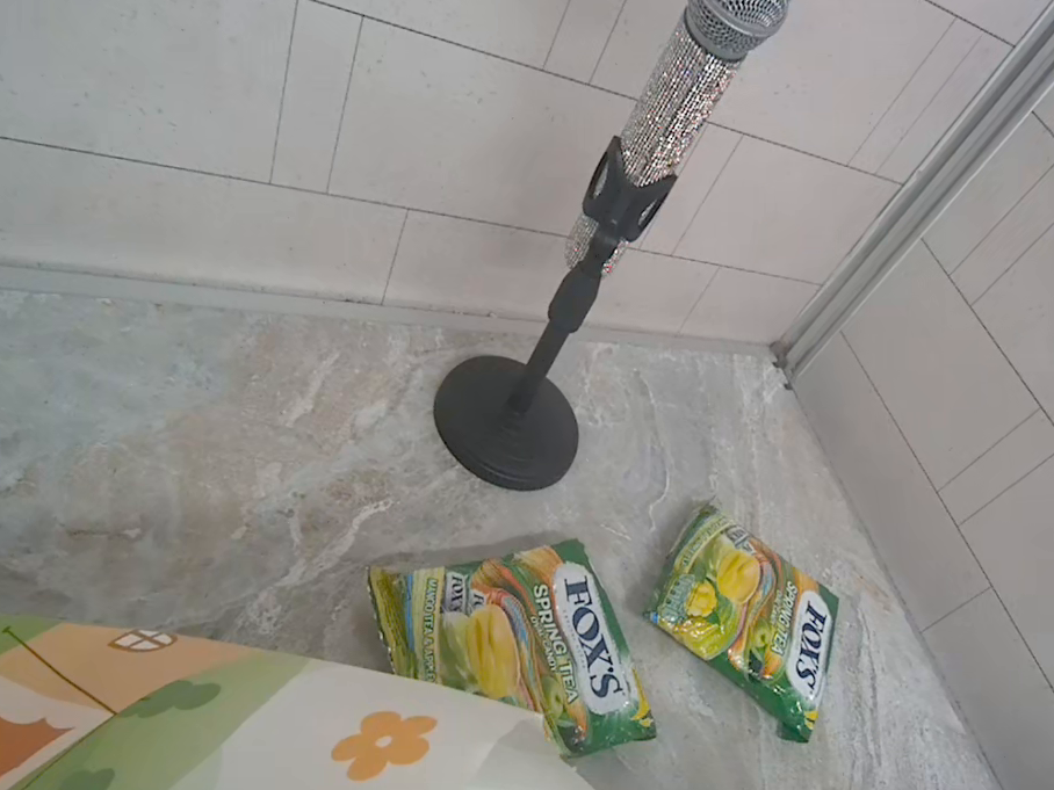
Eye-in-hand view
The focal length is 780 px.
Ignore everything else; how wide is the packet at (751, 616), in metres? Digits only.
0.14
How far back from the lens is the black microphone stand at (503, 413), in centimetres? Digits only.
58
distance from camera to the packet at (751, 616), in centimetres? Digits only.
58
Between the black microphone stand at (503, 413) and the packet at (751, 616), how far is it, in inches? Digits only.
9
